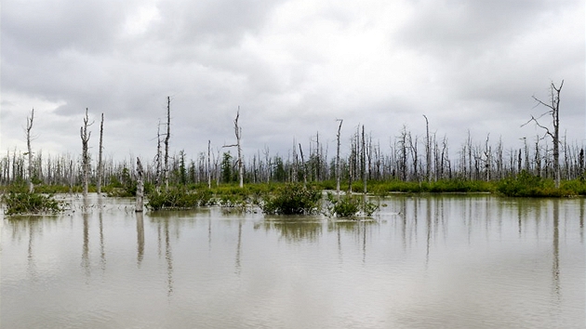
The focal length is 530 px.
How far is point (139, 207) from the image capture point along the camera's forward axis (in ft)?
65.9

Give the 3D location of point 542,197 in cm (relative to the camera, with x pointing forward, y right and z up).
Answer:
(2839, 1336, -177)

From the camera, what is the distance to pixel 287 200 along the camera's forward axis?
60.8 ft

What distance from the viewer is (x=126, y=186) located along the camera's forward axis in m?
36.9

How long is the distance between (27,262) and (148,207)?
12.9 m

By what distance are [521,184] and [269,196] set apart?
1649 cm

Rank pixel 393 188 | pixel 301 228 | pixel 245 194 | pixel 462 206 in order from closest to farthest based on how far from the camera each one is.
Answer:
pixel 301 228, pixel 462 206, pixel 245 194, pixel 393 188

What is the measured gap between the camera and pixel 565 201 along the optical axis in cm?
2506

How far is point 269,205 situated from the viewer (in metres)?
18.9

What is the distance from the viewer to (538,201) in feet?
83.0

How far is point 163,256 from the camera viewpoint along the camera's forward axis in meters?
10.1

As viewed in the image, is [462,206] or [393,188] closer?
[462,206]

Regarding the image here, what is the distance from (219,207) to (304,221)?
286 inches

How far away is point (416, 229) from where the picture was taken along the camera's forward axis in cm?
1438

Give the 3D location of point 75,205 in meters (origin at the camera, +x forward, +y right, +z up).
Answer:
(25.09, -10.27, -1.96)

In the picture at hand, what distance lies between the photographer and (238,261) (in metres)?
9.37

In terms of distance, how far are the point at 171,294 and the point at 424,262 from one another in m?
4.44

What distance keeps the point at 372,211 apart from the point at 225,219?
16.2ft

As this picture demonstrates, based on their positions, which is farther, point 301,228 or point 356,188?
point 356,188

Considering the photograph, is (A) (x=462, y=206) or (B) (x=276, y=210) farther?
(A) (x=462, y=206)

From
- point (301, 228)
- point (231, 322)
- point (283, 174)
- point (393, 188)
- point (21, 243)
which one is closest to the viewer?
point (231, 322)

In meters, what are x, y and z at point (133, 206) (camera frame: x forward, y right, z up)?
(24.31, -7.31, -1.94)

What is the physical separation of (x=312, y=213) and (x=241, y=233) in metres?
5.74
